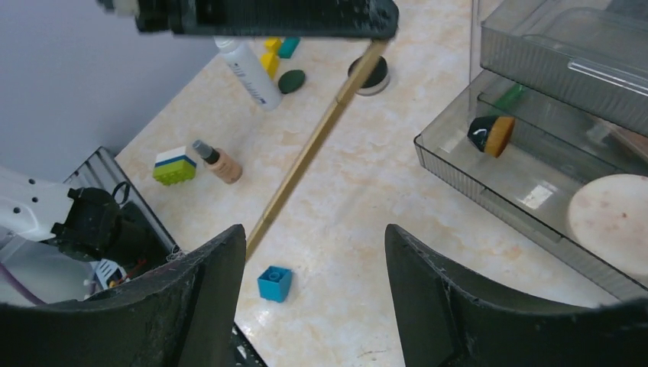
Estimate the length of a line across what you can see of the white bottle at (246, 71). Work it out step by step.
True size ≈ 4.1 cm
Opposite edges: (238, 78), (259, 62)
Size in the image = sqrt((259 - 238)^2 + (78 - 62)^2) = 26 px
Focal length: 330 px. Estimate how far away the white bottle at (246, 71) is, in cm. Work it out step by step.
Depth = focal length * true size / size in the image = 330 * 4.1 / 26 = 52.0 cm
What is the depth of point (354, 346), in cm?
36.6
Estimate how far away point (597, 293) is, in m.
0.313
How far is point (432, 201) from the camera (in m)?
0.410
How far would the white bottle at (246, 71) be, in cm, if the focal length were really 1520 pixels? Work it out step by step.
Depth = focal length * true size / size in the image = 1520 * 4.1 / 26 = 239.7 cm
